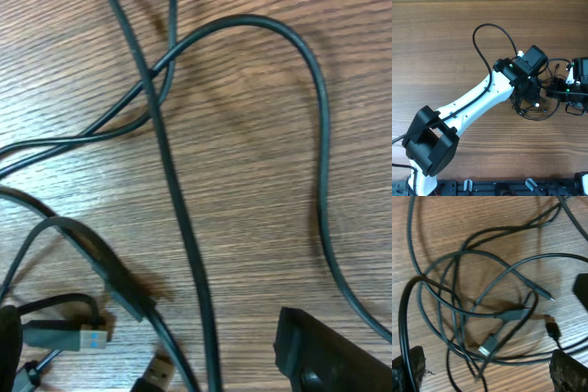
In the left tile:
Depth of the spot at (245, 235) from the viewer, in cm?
15.2 centimetres.
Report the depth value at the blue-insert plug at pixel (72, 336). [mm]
162 millimetres.
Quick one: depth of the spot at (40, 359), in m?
0.180 metres.
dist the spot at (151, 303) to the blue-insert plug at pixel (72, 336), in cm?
4.2 centimetres.
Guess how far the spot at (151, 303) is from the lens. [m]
0.164 metres.
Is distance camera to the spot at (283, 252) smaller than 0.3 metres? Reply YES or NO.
YES.
